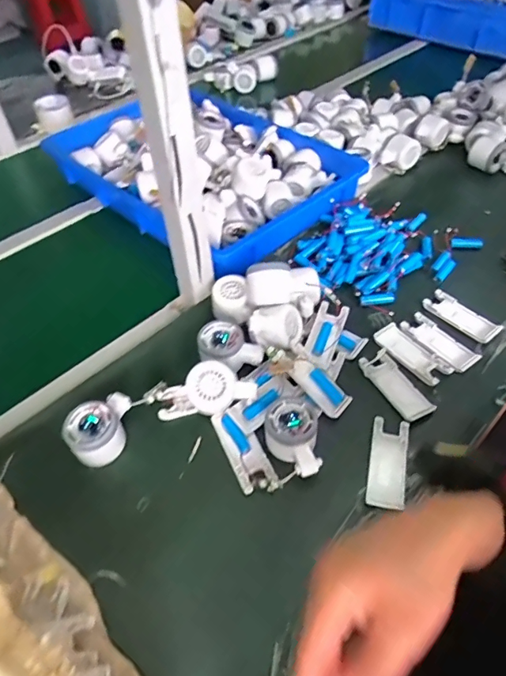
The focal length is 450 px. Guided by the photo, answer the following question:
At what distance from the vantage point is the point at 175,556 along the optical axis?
46.6 centimetres

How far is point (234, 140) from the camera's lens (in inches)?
36.12

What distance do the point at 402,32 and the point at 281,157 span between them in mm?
927

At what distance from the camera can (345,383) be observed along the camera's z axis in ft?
1.91

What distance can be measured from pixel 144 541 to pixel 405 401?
0.34m

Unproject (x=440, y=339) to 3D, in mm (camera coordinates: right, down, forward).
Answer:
(260, 2, 625)

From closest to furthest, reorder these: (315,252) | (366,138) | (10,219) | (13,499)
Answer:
1. (13,499)
2. (315,252)
3. (366,138)
4. (10,219)

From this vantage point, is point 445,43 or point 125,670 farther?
point 445,43

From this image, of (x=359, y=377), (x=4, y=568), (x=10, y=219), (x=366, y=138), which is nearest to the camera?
(x=4, y=568)

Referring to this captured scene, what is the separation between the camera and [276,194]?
0.80 m

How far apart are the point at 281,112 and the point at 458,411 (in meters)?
0.79

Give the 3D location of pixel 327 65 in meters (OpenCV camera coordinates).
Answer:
(0.302, -1.100, 1.824)

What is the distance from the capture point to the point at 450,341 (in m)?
0.62

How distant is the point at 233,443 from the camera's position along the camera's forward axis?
0.52m

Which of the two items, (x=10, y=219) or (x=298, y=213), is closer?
(x=298, y=213)

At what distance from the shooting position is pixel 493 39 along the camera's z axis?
127.5 cm

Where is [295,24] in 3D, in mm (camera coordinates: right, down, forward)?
(150, -1112, 1607)

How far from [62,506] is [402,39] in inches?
65.62

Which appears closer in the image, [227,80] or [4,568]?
[4,568]

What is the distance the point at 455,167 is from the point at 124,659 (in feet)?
3.28

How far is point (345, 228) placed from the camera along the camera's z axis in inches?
29.24

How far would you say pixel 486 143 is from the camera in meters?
0.89

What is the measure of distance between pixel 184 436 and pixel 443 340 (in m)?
0.37
